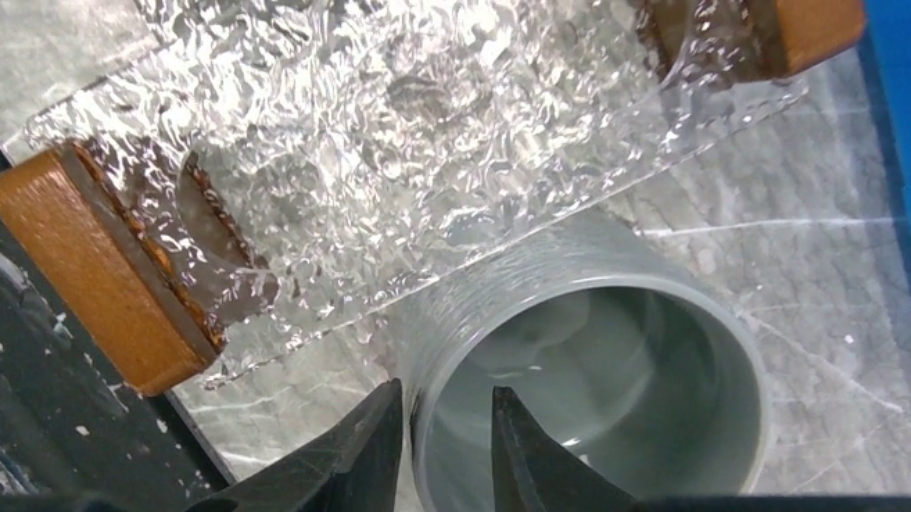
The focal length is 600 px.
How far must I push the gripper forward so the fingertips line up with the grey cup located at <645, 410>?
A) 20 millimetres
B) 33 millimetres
A

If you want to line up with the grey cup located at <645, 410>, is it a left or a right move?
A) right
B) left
A

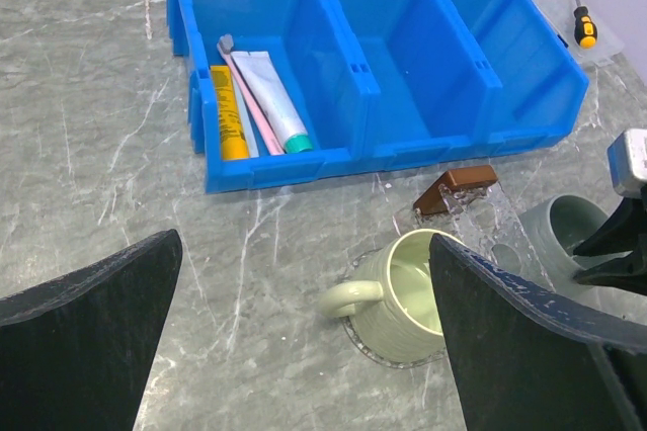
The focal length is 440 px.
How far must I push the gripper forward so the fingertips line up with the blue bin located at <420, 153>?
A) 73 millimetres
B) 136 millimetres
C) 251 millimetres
C

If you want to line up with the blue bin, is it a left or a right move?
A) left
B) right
B

